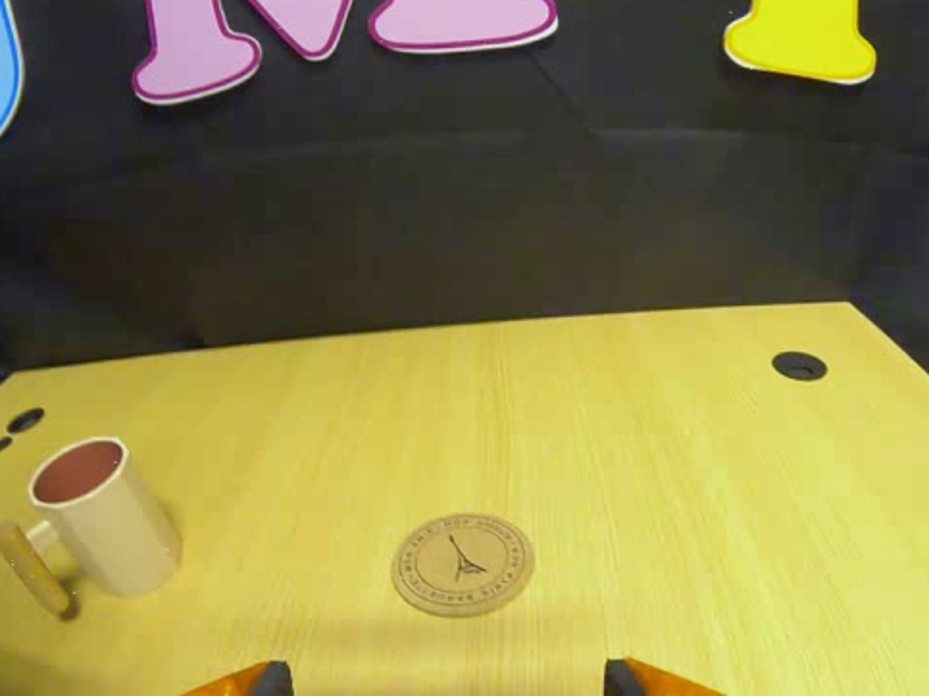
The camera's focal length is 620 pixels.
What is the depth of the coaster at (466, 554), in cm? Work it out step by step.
True span: about 8.3 cm
Edge pixels: (393, 565), (531, 565)
Apparent span = 531 - 393 = 138 px
Distance from the camera = focal length * true span / apparent span = 620 * 8.3 / 138 = 37.3 cm
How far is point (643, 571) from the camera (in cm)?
33.0
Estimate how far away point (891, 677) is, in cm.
22.3
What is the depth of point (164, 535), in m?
0.37
